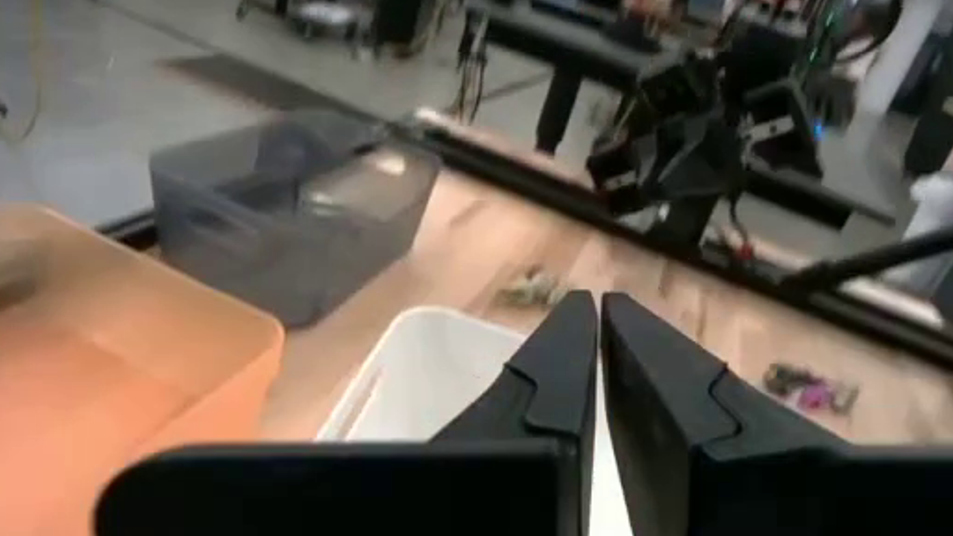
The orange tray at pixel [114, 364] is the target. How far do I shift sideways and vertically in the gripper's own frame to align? 254 millimeters to the left, 139 millimeters down
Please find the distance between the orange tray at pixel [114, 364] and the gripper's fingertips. 345 millimeters
